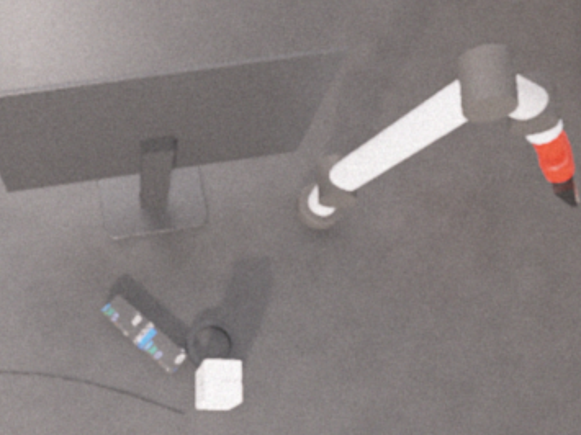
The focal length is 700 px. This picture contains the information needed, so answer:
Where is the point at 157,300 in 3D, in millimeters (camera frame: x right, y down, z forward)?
(-267, 166, 1397)

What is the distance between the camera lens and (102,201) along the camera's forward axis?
1.432m

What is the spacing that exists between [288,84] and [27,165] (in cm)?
46.9

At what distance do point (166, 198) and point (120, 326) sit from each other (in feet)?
0.913

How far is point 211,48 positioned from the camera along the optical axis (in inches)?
63.81

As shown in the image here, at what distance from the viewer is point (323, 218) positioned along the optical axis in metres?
1.496

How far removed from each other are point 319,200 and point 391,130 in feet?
0.728

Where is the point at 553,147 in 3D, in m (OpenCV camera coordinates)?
(0.451, -0.117, 1.362)

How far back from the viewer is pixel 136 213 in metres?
1.440

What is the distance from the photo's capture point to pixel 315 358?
142.7cm

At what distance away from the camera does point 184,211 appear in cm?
146.3

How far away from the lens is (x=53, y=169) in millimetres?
1224

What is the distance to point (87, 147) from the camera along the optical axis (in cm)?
118.1

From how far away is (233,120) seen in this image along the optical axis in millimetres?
1222

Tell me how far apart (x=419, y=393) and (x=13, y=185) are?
893 mm

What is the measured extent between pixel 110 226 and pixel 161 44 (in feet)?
1.479

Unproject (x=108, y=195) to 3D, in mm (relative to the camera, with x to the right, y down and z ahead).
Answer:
(-379, -49, 1440)
